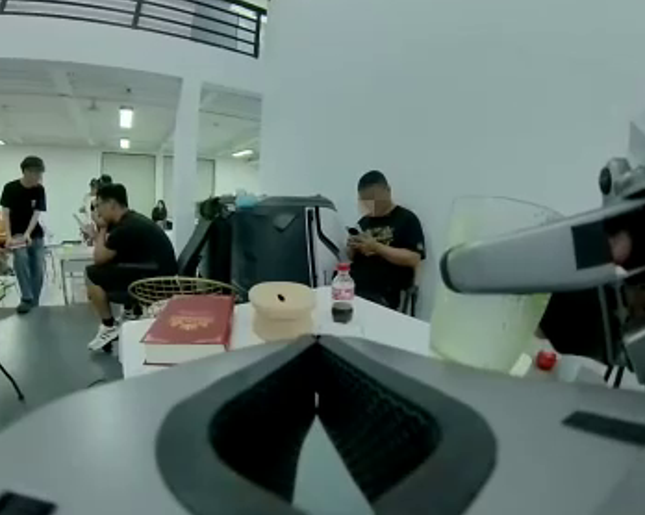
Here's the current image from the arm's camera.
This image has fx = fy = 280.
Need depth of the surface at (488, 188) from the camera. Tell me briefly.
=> 1.29 m or so.
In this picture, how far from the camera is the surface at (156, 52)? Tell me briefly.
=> I'd say 2.10 m.
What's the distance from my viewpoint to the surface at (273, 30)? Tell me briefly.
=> Roughly 2.56 m.
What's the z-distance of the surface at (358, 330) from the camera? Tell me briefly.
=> Around 0.73 m.
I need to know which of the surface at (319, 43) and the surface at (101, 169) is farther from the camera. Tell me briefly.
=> The surface at (101, 169), I'd say.
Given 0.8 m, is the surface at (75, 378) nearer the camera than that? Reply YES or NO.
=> NO
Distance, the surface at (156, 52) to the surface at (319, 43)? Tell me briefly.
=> 1.74 m or so.
